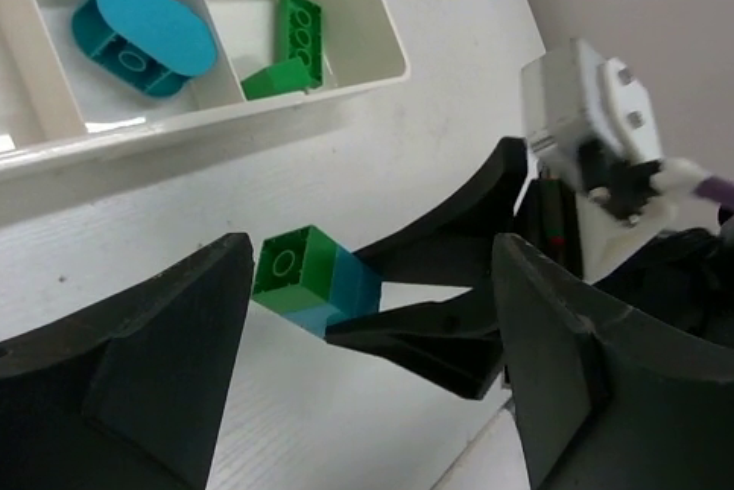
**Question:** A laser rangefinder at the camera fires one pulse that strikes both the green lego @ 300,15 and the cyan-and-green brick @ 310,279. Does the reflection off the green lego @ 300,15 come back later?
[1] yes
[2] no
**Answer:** 1

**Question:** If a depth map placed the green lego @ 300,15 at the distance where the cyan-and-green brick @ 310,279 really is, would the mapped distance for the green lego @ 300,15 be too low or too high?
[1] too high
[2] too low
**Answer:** 2

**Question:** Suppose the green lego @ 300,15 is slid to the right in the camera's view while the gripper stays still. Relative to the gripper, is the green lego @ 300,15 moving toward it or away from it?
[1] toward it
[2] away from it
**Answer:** 1

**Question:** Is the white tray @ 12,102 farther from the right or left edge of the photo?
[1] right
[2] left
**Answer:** 1

